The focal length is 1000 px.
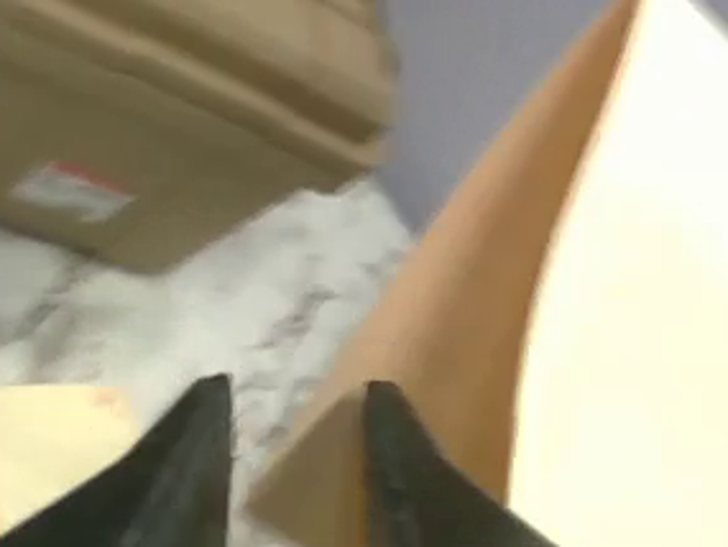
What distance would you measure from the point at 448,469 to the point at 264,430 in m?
0.569

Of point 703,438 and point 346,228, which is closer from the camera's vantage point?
point 703,438

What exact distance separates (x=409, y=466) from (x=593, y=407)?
0.134 feet

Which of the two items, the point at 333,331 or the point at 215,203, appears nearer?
the point at 215,203

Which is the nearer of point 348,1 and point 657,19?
point 657,19

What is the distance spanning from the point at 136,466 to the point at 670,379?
79 millimetres

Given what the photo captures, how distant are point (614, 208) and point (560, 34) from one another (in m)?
0.712

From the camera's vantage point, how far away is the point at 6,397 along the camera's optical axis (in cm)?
53.2

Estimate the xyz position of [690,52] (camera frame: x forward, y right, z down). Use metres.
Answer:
(0.157, 0.051, -0.034)

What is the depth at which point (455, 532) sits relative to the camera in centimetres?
8.8

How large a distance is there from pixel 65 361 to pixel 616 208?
0.478m

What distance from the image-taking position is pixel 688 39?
0.516 feet

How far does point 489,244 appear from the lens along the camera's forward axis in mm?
151

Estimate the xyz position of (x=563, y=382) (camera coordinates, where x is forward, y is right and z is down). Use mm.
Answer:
(135, 27, 15)

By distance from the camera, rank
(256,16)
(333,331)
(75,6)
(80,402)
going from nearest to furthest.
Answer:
(75,6), (256,16), (80,402), (333,331)

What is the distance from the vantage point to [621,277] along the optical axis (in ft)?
0.470

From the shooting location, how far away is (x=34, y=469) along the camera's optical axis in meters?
0.526

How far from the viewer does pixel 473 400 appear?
0.138 metres

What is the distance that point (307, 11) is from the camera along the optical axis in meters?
0.504

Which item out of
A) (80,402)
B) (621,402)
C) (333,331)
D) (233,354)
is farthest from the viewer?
(333,331)

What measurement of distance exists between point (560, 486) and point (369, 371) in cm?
3.7

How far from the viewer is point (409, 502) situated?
0.096 meters

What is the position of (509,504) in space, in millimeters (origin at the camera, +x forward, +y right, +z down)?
(128, 19, 30)
